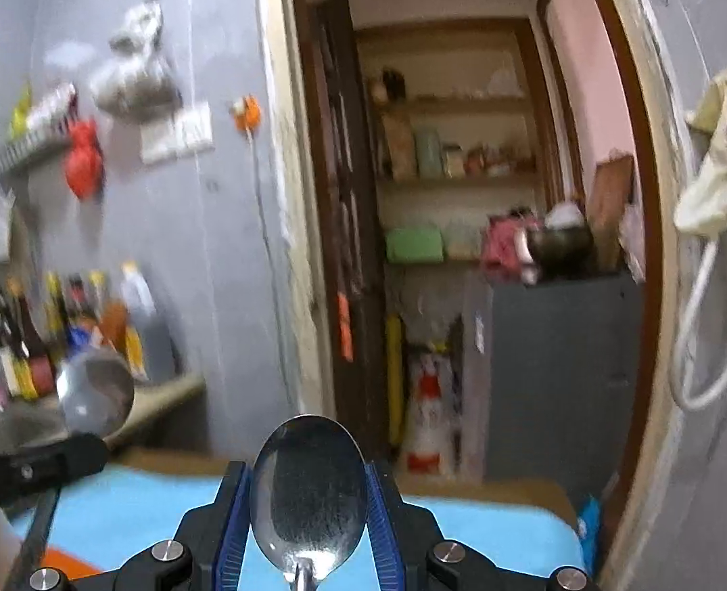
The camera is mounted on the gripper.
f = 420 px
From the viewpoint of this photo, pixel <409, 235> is 185.7 cm away.
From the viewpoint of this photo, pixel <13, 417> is 60.3 cm away.
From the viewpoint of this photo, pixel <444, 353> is 177.8 cm away.
